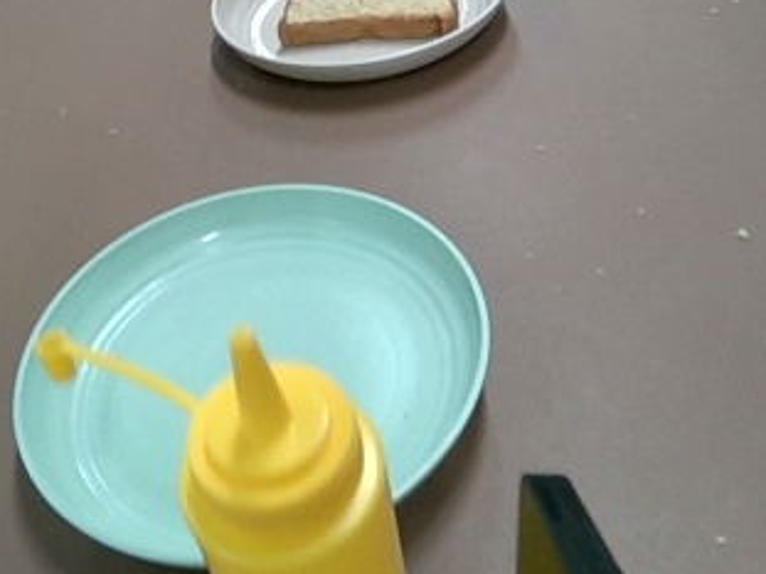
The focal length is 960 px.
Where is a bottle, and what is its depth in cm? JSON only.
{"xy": [286, 498], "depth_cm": 19.2}
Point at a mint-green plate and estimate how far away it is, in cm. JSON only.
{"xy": [346, 284], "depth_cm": 44.1}
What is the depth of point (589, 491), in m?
0.346
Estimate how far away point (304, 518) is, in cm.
19.4
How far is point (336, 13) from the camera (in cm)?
61.3
